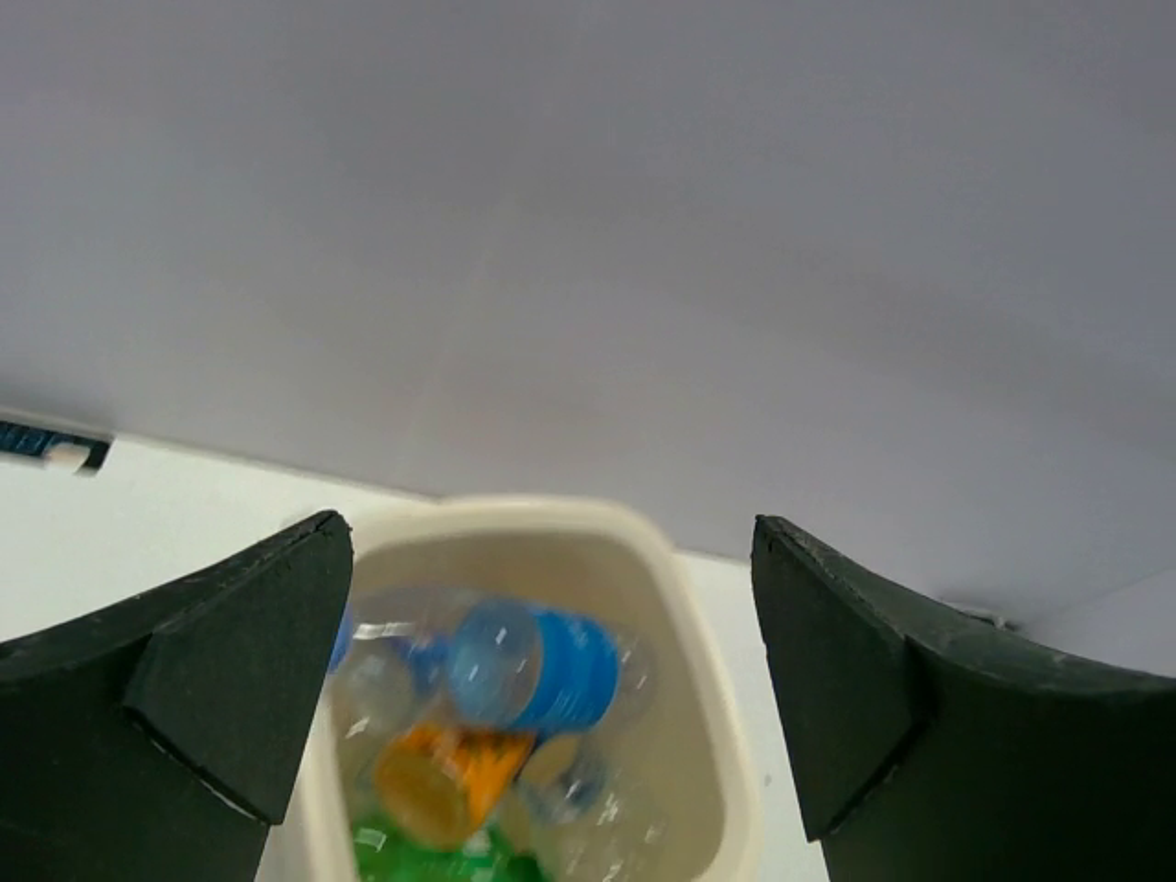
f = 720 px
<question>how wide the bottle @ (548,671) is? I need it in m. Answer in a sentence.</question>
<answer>In reality, the bottle @ (548,671) is 0.058 meters wide.</answer>
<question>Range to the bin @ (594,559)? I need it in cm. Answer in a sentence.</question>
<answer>Measured from the camera, the bin @ (594,559) is 40.6 centimeters away.</answer>
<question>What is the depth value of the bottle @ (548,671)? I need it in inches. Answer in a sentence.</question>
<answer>The bottle @ (548,671) has a depth from the camera of 13.3 inches.</answer>
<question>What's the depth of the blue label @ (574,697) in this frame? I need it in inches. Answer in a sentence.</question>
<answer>The blue label @ (574,697) has a depth from the camera of 13.8 inches.</answer>
